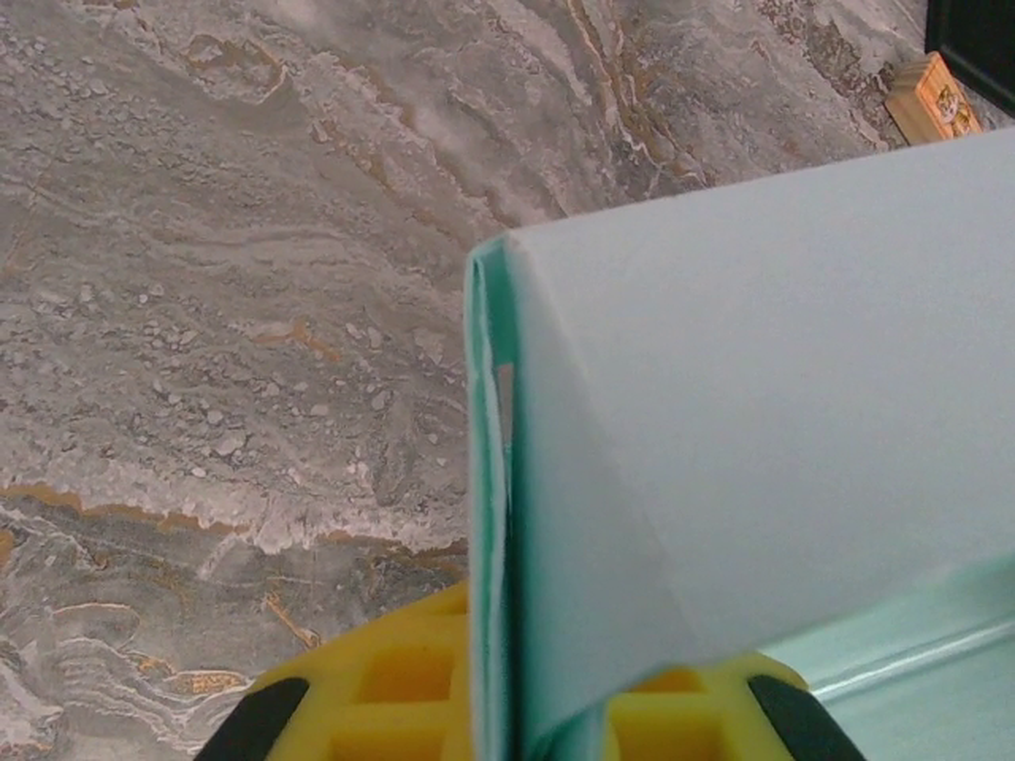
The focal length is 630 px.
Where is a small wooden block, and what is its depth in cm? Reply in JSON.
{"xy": [928, 107], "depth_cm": 26.7}
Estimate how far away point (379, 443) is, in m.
0.167
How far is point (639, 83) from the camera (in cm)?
21.3
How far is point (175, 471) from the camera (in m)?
0.144
